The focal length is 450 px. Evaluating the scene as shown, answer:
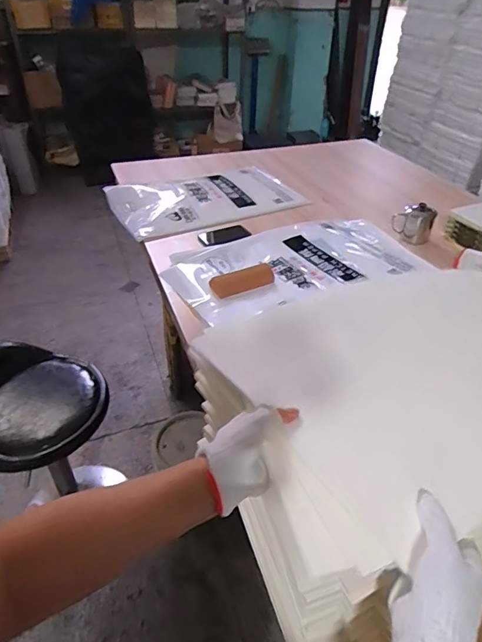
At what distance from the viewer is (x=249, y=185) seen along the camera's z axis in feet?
5.13

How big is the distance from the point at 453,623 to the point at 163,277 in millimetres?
965

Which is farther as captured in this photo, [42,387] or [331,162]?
[331,162]

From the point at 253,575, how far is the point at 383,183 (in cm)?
147.7

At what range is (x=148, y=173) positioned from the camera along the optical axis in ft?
5.76

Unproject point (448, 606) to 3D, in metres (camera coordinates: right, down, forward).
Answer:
(0.149, 0.204, 0.331)

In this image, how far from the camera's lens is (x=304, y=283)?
112.3 centimetres

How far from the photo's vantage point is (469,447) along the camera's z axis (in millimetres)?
508

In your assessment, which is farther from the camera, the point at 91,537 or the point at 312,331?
the point at 312,331

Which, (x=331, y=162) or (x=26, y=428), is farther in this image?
(x=331, y=162)

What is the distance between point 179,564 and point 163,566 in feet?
0.16

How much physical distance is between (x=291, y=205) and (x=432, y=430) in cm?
109.7

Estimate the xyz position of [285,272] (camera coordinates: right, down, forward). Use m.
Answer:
(0.114, -0.125, 1.149)

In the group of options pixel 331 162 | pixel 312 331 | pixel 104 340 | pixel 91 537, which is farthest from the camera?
pixel 104 340

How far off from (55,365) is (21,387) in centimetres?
10.2

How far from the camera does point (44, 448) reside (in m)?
1.06

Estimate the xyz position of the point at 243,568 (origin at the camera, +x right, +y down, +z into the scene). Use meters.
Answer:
(0.007, 0.708, 1.336)

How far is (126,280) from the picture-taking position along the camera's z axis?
2451 mm

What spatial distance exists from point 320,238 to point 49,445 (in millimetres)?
890

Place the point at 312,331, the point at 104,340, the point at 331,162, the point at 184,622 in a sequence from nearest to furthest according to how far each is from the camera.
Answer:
1. the point at 312,331
2. the point at 184,622
3. the point at 331,162
4. the point at 104,340

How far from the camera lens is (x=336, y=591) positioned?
0.43m

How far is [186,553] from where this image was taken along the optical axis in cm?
138.5

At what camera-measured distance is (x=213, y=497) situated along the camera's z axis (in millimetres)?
431
